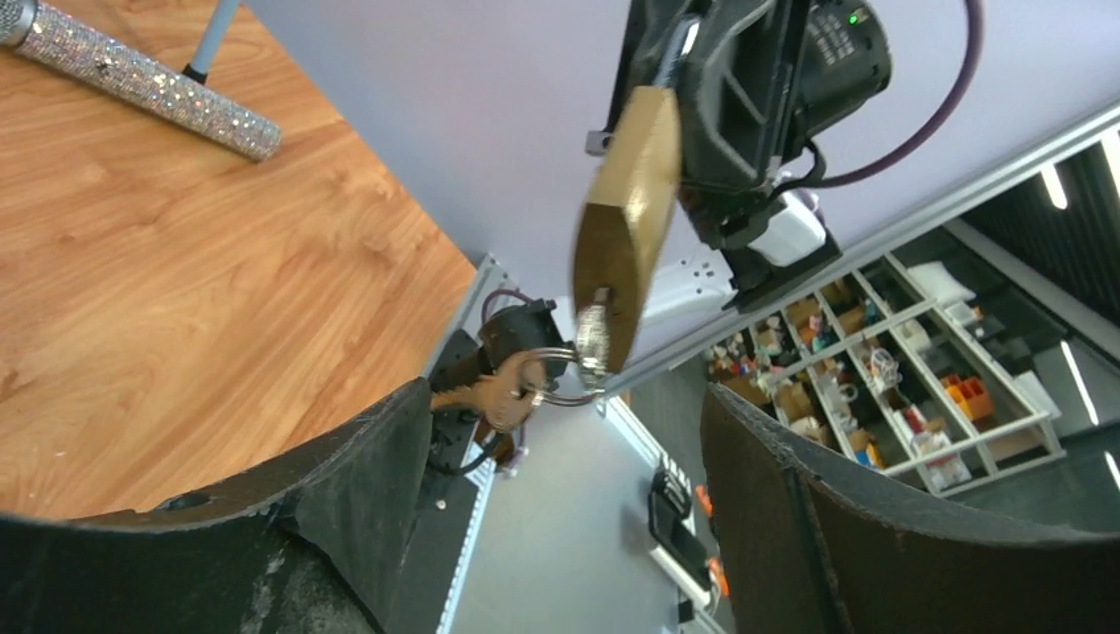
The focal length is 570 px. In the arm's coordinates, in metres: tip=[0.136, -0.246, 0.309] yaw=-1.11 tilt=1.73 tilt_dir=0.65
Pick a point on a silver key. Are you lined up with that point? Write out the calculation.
Silver key: pixel (591, 333)
Spot straight below the gripper: (564, 389)
Offset right in the image ≈ -0.011 m, after correcting for the viewing angle (in raw pixels, the point is right of the landing spot)
Offset up in the image ≈ -0.001 m
Image right, in the arm's axes = (cos(yaw), sin(yaw)) = (cos(-1.11), sin(-1.11)) = (0.445, -0.896)
Image up, in the arm's axes = (-sin(yaw), cos(yaw)) = (0.896, 0.445)
Move = offset right * image right + offset up * image up = -0.011 * (0.445, -0.896) + (-0.001) * (0.896, 0.445) = (-0.006, 0.009) m
Goal = tip + move = (0.136, -0.246) + (-0.006, 0.009) = (0.130, -0.237) m
Distance to move = sqrt((-0.006)^2 + 0.009^2) = 0.011 m
Lined up (within 0.02 m)? 0.011 < 0.02, so yes
